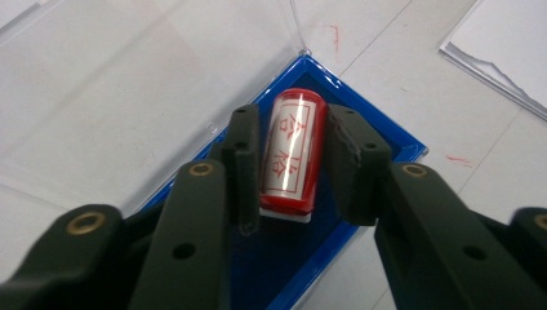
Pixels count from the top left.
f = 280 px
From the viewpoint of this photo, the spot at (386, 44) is 0.174 m away.
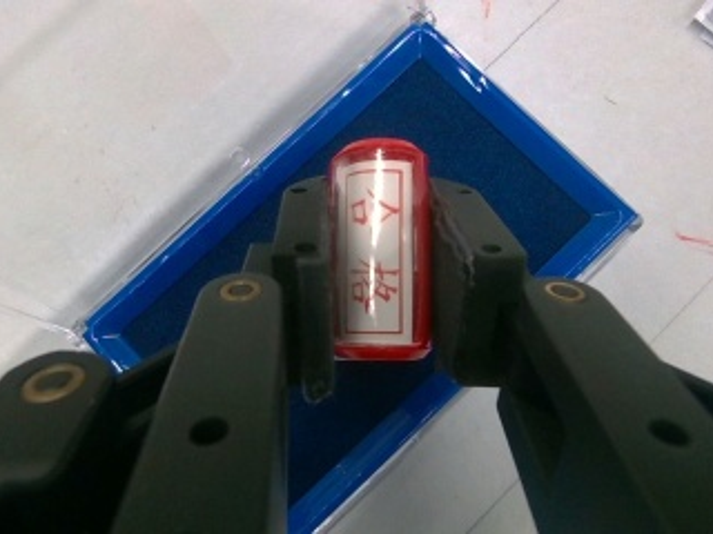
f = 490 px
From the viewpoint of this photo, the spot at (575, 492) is 0.061 m away.
